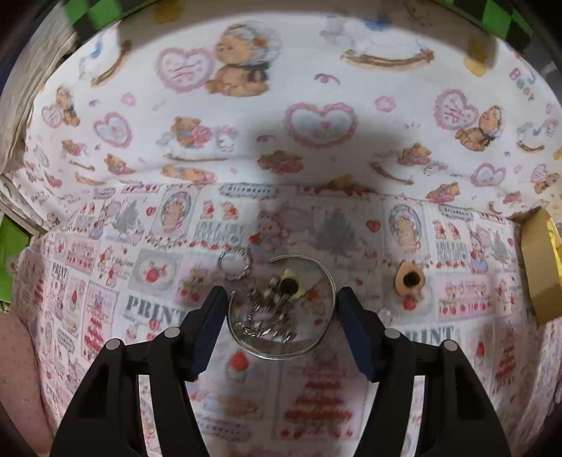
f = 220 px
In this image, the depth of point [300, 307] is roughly 122 mm.
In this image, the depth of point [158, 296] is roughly 128 mm.
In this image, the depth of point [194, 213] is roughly 152 mm.
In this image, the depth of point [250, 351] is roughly 112 mm.
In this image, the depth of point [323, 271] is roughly 130 mm.
